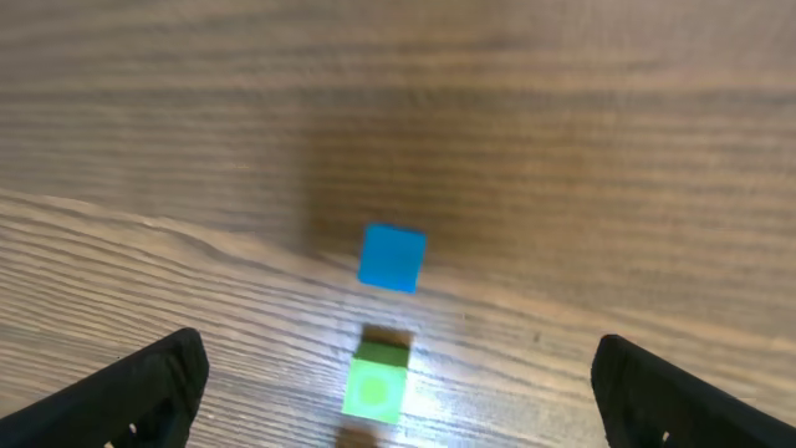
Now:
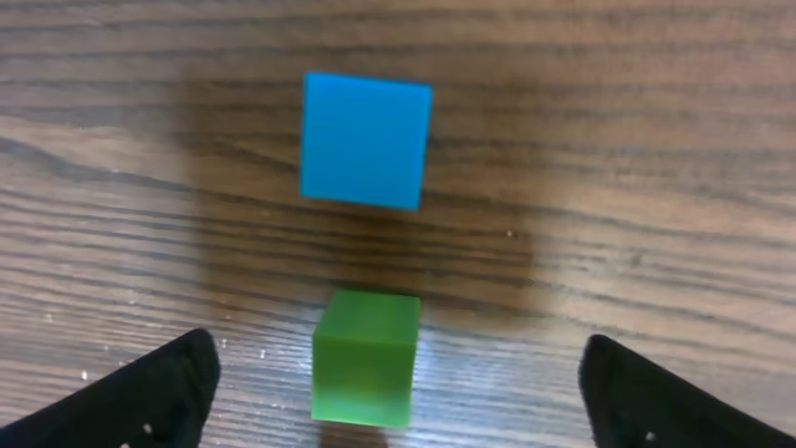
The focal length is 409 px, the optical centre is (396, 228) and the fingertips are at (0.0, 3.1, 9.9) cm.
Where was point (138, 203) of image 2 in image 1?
[253, 278]
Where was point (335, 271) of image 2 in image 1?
[362, 329]
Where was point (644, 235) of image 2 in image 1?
[540, 324]
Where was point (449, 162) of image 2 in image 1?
[433, 273]
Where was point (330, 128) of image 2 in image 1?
[376, 252]
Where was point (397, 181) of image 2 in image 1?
[405, 278]
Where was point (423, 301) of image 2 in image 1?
[412, 353]
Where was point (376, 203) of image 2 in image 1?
[393, 290]
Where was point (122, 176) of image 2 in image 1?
[248, 262]
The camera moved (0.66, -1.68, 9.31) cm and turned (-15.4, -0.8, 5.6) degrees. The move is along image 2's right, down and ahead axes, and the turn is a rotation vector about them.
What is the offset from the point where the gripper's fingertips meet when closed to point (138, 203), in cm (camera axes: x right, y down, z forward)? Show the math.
In image 1: (253, 278)
Lens distortion: small
Without the rotation = (253, 278) rotated by (15.4, 0.8, -5.6) degrees = (260, 181)
Disparity in x = 260 - 138 = 122 px
Pixels from centre = 260 - 396 = -136 px
Depth = (focal length × move right - pixels from centre × move ahead) / disparity = (409 × 0.66 - (-136) × 9.31) / 122 = (269.94 - (-1266.16)) / 122 = 1536.1 / 122 = 12.6 cm
Right of the camera = (x - centre x) × depth / focal length = (138 - 396) × 12.6 / 409 = -7.9 cm
Down from the camera = (y - centre y) × depth / focal length = (203 - 228) × 12.6 / 409 = -0.8 cm
From the fingertips = (right, down, depth) - fingertips = (-7.9, -0.8, 12.6) - (0.0, 3.1, 9.9) = (-7.9, -3.9, 2.7) cm
If I closed now, would that point be between the fingertips? no
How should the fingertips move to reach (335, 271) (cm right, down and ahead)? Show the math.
In image 1: (362, 329)
Lens distortion: small
Without the rotation = (362, 329) rotated by (15.4, 0.8, -5.6) degrees = (373, 220)
Disparity in y = 220 - 271 = -51 px
Pixels from centre = 220 - 228 = -8 px
Depth = (focal length × move down - pixels from centre × move ahead) / disparity = (409 × (-1.68) - (-8) × 9.31) / (-51) = (-687.12 - (-74.48)) / (-51) = -612.64 / (-51) = 12.0 cm
Right of the camera = (x - centre x) × depth / focal length = (335 - 396) × 12.0 / 409 = -1.8 cm
Down from the camera = (y - centre y) × depth / focal length = (271 - 228) × 12.0 / 409 = 1.3 cm
From the fingertips = (right, down, depth) - fingertips = (-1.8, 1.3, 12.0) - (0.0, 3.1, 9.9) = (-1.8, -1.8, 2.1) cm
If I closed now, would that point be between the fingertips? no
